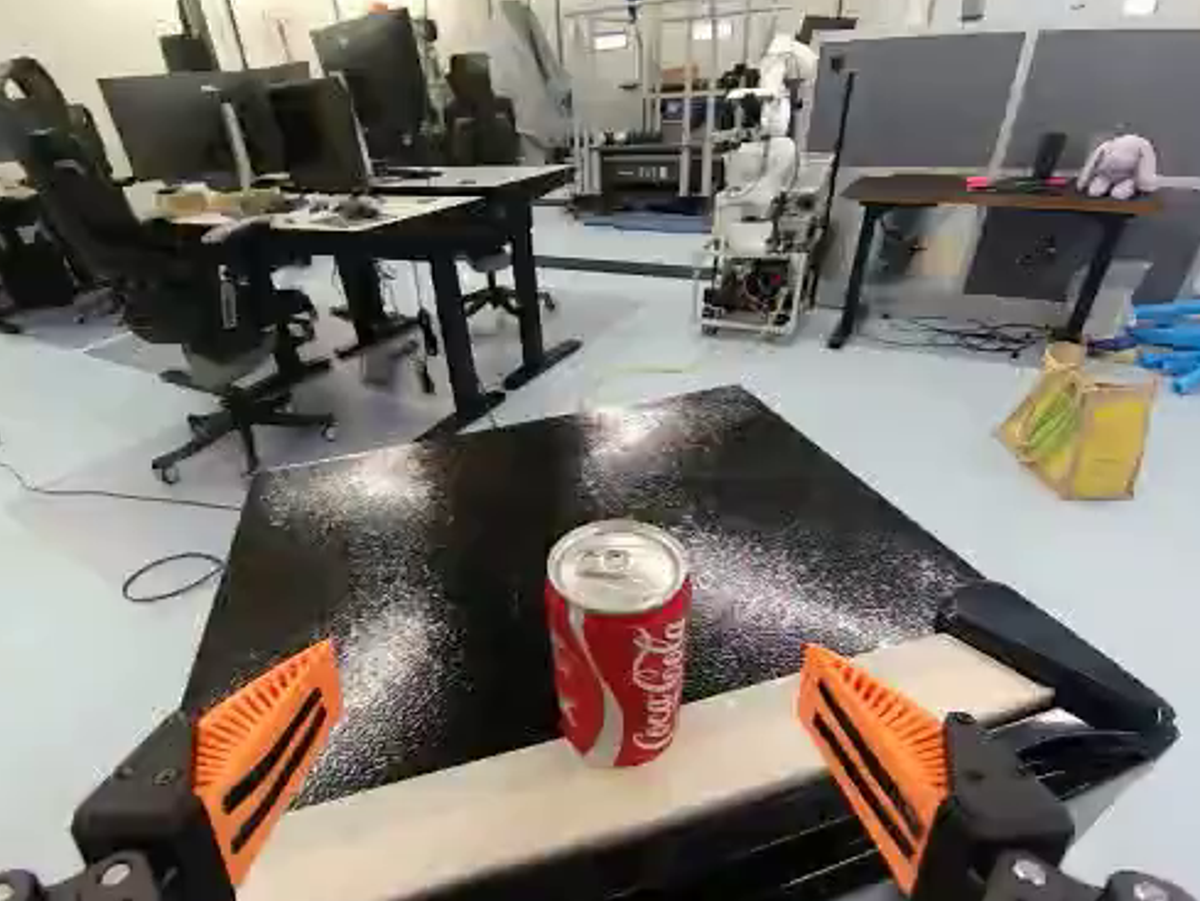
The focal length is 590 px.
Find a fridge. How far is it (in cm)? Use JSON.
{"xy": [435, 560], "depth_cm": 41.1}
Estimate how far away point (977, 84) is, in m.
2.471
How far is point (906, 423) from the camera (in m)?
2.149
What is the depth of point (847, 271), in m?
2.919
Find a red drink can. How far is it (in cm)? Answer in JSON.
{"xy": [622, 659], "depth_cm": 22.6}
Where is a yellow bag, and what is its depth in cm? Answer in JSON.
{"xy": [1088, 423], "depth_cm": 164.7}
